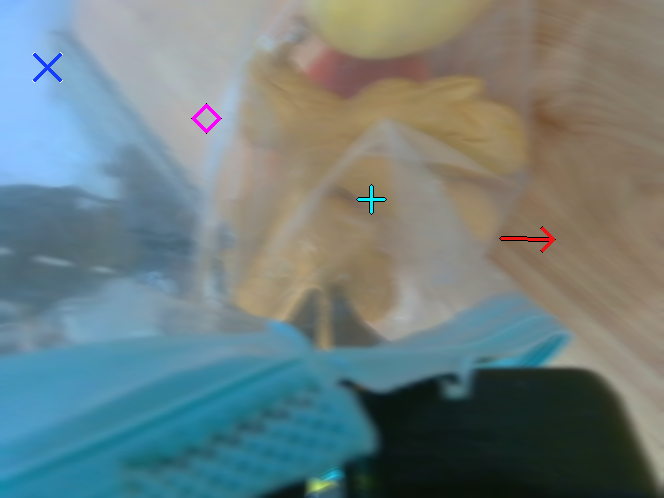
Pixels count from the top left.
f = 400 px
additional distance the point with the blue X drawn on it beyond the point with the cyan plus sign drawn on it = 32 centimeters
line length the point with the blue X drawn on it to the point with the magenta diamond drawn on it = 32 centimeters
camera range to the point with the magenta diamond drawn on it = 29 centimeters
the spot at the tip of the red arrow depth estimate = 15 centimeters
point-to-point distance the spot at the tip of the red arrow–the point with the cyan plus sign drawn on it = 7 centimeters
